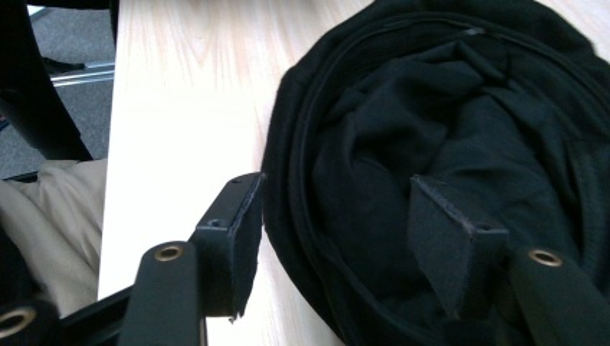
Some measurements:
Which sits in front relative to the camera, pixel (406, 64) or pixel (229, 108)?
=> Pixel (406, 64)
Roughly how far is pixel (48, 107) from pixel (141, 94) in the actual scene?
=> Approx. 24.0 cm
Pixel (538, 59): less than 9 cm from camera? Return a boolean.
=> False
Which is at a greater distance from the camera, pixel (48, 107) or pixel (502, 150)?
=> Pixel (48, 107)
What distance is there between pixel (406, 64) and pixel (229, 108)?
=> Approx. 12.8 cm
